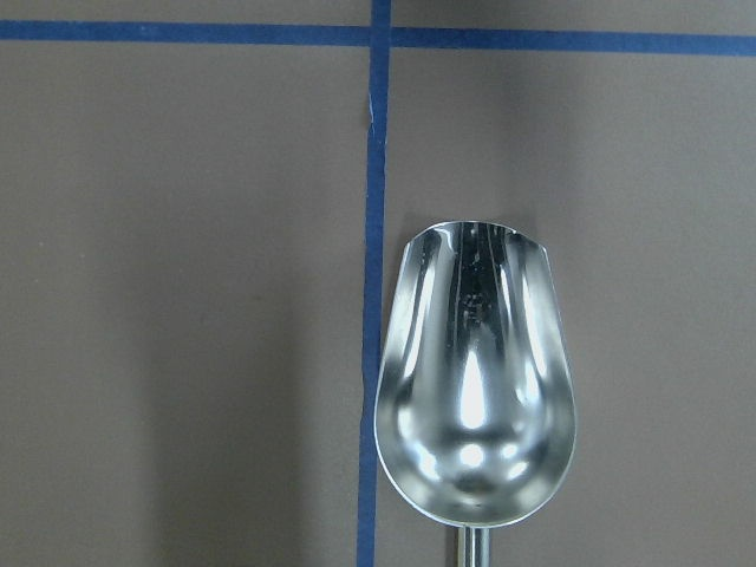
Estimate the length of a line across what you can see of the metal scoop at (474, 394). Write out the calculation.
Actual span ≈ 9.9 cm
Endpoints: (377, 394), (572, 394)
Span in the image = 572 - 377 = 195 px
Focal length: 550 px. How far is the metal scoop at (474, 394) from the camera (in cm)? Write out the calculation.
Distance from the camera = focal length × actual span / span in the image = 550 × 9.9 / 195 = 27.9 cm
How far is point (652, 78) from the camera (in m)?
0.283
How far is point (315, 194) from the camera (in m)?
0.290
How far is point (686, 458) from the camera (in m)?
0.304
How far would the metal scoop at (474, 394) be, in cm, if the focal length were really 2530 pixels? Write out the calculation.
Distance from the camera = focal length × actual span / span in the image = 2530 × 9.9 / 195 = 128.4 cm
